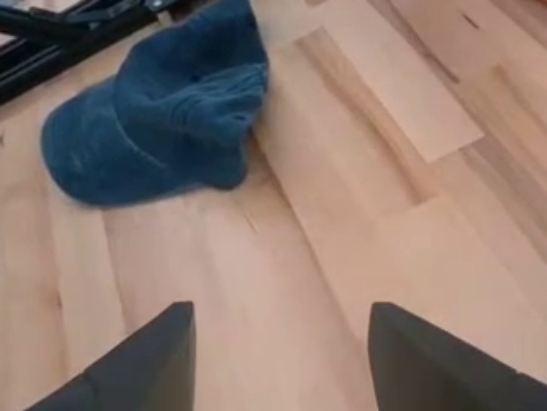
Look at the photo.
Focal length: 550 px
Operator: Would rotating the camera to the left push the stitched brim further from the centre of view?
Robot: no
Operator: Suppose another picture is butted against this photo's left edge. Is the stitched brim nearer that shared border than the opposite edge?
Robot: yes
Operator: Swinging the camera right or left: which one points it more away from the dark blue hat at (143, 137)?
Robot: right
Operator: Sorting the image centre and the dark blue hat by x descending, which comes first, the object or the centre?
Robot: the centre
